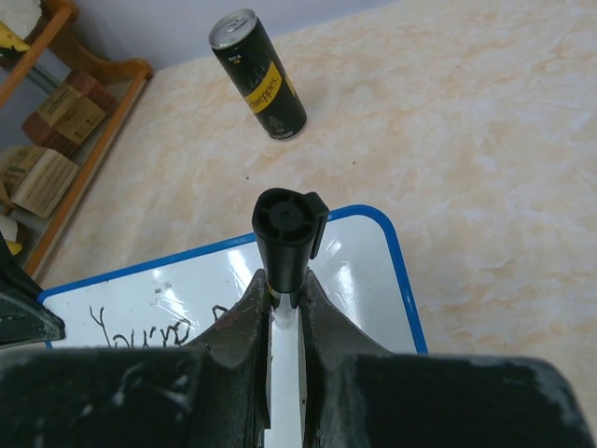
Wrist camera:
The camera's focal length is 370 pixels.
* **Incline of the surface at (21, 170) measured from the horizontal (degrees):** 6°
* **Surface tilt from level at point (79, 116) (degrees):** 86°
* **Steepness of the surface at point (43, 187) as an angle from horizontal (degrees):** 80°
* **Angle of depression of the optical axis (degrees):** 53°
